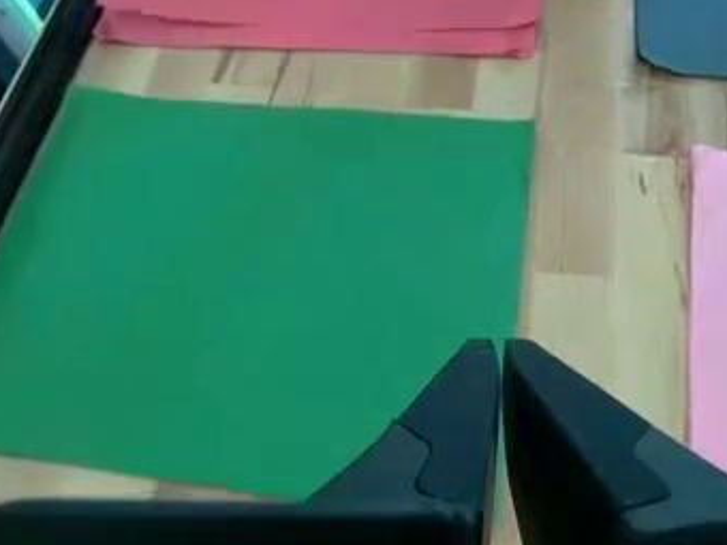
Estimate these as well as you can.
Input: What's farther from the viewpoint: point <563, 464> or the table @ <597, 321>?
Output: The table @ <597, 321> is the more distant one.
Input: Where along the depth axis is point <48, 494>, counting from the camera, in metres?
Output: About 0.359 m from the camera.
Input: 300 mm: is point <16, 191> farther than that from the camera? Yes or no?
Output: yes
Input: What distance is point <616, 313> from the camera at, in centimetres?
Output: Maybe 35.1 cm.
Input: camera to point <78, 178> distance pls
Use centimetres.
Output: Depth: 44.5 cm.
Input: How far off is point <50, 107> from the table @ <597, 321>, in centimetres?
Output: Around 37.1 cm, point to point.
